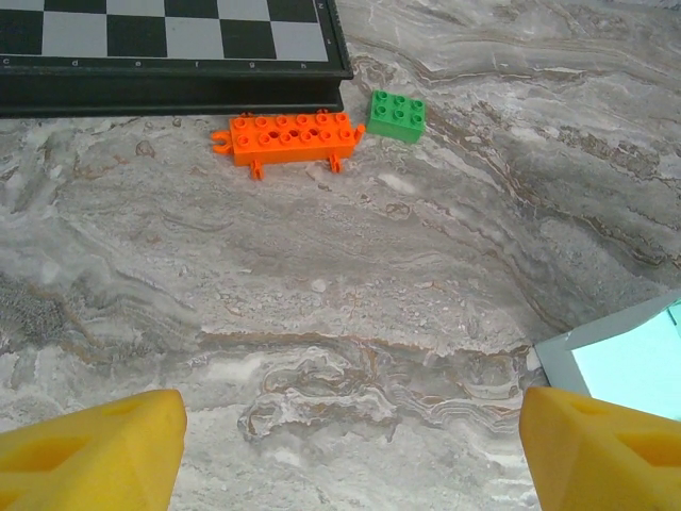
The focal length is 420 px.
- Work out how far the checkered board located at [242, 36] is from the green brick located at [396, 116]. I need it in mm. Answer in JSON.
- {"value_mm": 138}
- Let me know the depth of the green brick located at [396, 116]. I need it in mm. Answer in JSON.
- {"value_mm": 353}
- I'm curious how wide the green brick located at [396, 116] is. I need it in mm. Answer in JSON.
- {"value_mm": 46}
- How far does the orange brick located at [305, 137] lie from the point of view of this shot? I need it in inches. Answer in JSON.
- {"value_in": 13.0}
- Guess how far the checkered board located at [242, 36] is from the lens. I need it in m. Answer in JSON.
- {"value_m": 0.323}
